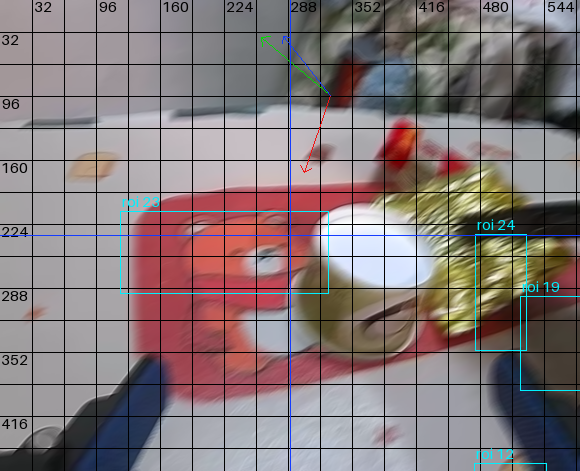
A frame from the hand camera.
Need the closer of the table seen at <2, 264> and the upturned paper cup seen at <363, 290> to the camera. Looks like the upturned paper cup.
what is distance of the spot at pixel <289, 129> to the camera Approximately 43.8 cm.
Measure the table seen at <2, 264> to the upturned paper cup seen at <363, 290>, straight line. I get 24.8 cm.
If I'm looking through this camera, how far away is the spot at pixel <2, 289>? Close to 22.2 cm.
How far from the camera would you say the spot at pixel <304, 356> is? It's about 22.3 cm away.
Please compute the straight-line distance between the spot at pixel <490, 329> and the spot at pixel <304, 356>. Approximately 13.1 cm.
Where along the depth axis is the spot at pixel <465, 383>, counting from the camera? Looks like 21.5 cm.
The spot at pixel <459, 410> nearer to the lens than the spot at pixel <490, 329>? yep
